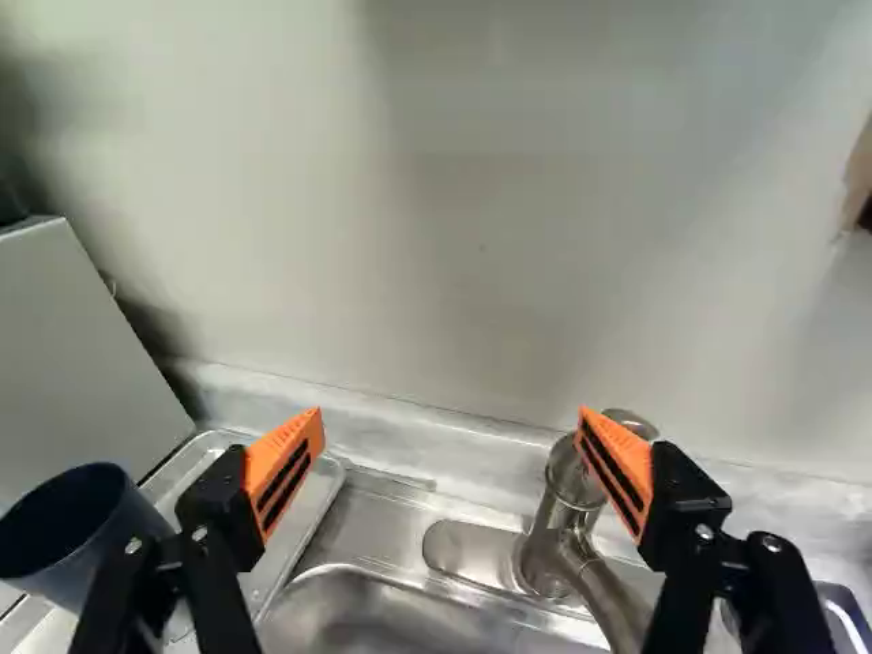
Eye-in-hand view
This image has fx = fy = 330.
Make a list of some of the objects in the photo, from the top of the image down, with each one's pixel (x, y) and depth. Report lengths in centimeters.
1. metal faucet: [557, 557], 25.4 cm
2. stainless steel sink: [329, 609], 33.3 cm

